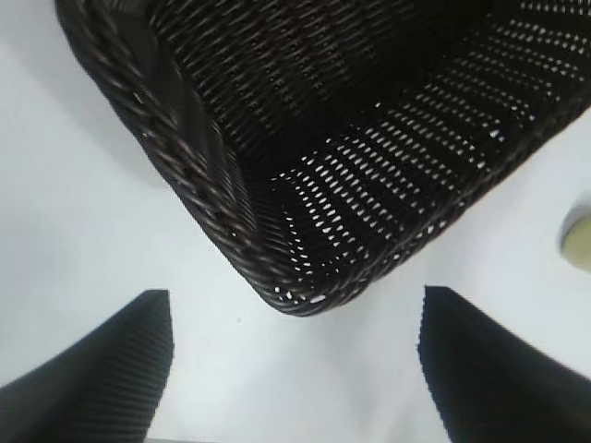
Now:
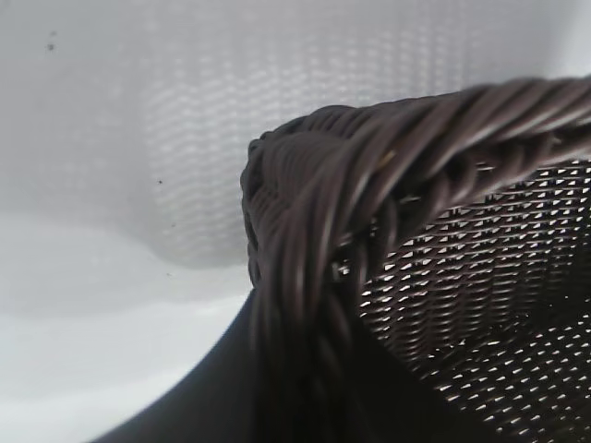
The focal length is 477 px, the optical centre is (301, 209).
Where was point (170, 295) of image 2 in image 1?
[145, 158]
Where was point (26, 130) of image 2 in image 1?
out of view
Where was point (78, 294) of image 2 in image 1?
[71, 113]
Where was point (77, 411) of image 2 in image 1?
[11, 228]
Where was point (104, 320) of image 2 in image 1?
[81, 151]
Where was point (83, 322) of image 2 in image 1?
[62, 142]
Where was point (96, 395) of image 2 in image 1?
[36, 221]
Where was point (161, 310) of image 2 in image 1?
[131, 167]
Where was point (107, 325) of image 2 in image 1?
[81, 156]
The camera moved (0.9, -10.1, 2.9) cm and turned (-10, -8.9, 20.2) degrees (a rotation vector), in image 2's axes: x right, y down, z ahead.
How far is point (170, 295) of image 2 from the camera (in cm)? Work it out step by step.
Match in image 1: (145, 158)
Lens distortion: small
With the camera's turn undone = (145, 158) rotated by (10, 8.9, -20.2) degrees = (197, 121)
Disparity in y = 121 - 295 = -174 px
Pixels from centre = 121 - 209 = -88 px
Depth = (focal length * move down - pixels from centre * move ahead) / disparity = (477 * (-10.1) - (-88) * 2.9) / (-174) = (-4817.7 - (-255.2)) / (-174) = -4562.5 / (-174) = 26.2 cm
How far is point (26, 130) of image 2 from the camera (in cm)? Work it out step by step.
Match in image 1: out of view, so can't triangulate
Depth by eye ~ 20.4 cm
